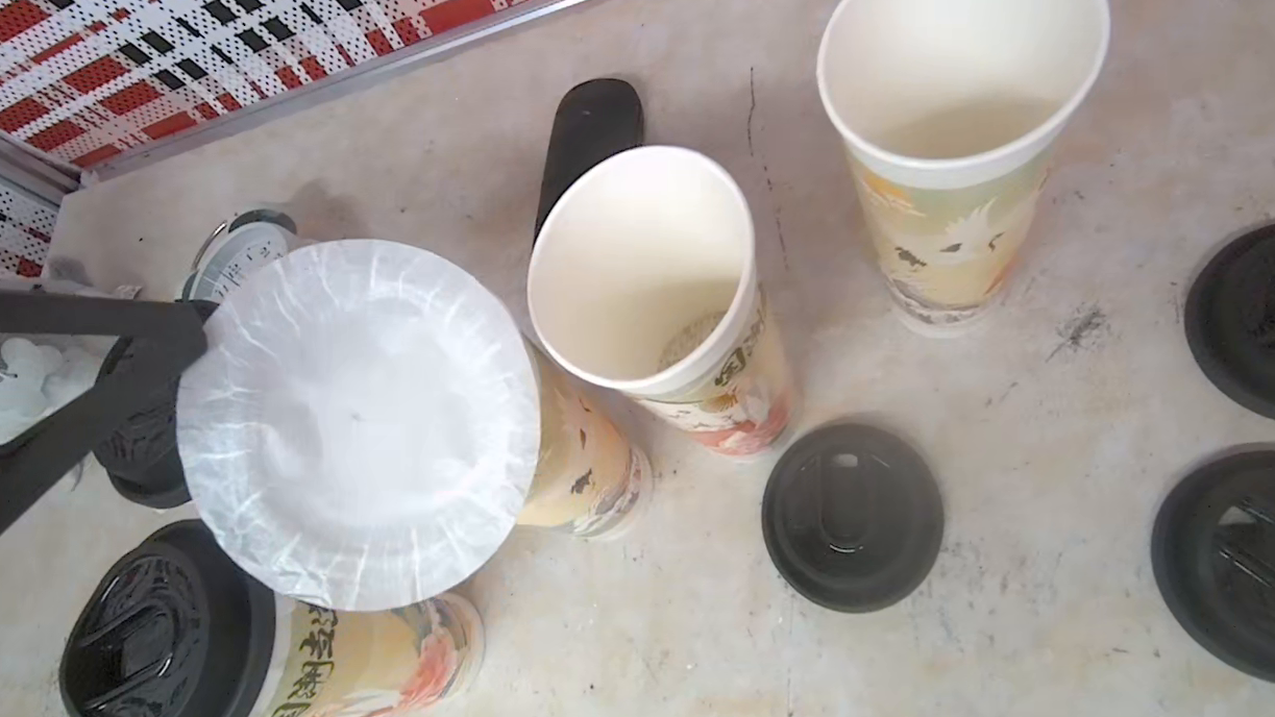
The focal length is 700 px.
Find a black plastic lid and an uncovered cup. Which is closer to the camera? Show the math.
Black plastic lid: pixel (853, 517), depth ≈ 34.8 cm
Uncovered cup: pixel (963, 40), depth ≈ 26.2 cm
Compare the depths: 26.2 < 34.8
Answer: uncovered cup
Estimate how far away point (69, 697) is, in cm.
26.7
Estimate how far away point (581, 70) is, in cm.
53.1
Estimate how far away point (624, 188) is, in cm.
27.9
